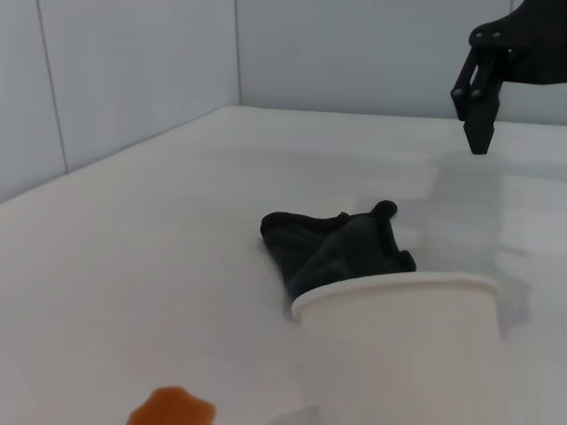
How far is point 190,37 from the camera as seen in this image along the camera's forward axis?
73.3 centimetres

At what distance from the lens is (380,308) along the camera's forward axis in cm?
31.0

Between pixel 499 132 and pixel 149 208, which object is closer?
pixel 149 208

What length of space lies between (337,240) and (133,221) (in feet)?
0.617

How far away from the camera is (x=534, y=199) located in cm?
48.1

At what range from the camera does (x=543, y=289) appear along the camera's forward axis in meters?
0.343

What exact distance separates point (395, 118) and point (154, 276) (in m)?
0.516

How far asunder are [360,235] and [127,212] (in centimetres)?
21.0

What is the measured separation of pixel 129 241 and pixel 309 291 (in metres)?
0.169

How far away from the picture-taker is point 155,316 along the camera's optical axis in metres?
0.319

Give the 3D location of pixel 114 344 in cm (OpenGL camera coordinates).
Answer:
(-8.8, -7.1, -29.5)

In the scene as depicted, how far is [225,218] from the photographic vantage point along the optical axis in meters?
0.451

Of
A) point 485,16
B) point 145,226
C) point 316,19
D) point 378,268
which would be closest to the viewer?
point 378,268

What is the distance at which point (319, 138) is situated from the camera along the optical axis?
26.90 inches

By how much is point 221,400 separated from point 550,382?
0.159m

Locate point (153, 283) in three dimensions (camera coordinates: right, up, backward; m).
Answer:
(-0.081, -0.045, -0.354)

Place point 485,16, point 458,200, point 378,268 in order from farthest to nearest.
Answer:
1. point 485,16
2. point 458,200
3. point 378,268

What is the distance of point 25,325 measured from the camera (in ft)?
1.025

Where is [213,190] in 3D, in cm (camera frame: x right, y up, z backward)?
(-6.0, 2.3, -51.1)

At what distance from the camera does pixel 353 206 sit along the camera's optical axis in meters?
0.473

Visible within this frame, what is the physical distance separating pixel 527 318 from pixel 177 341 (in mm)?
200

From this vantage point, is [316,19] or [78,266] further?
[316,19]

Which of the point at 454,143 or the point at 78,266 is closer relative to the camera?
the point at 78,266
